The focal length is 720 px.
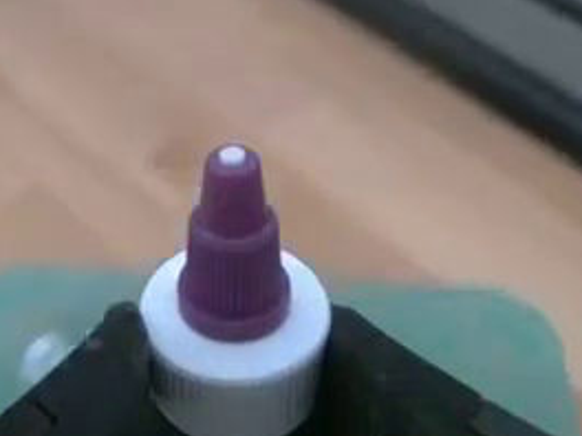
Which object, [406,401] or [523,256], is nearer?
[406,401]

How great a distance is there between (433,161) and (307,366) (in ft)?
0.881

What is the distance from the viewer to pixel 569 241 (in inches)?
13.14

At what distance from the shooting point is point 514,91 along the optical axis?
0.363 metres

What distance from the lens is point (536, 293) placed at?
0.316 meters

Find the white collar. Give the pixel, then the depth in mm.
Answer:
[228,364], 89 mm

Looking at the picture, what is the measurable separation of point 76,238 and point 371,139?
149 mm

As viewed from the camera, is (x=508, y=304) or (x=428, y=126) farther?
(x=428, y=126)

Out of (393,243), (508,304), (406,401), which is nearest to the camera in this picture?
(406,401)

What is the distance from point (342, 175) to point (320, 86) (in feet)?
0.184

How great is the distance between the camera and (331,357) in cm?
9.5

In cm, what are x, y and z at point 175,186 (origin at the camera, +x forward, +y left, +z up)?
(32.4, 5.4, 1.5)

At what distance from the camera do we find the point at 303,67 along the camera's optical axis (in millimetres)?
376

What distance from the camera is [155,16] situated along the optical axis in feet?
1.267

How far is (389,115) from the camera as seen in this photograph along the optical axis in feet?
1.191

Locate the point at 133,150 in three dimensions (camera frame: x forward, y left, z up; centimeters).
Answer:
(33.2, 7.6, 3.2)

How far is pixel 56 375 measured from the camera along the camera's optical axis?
0.247 ft

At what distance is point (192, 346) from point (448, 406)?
0.108ft
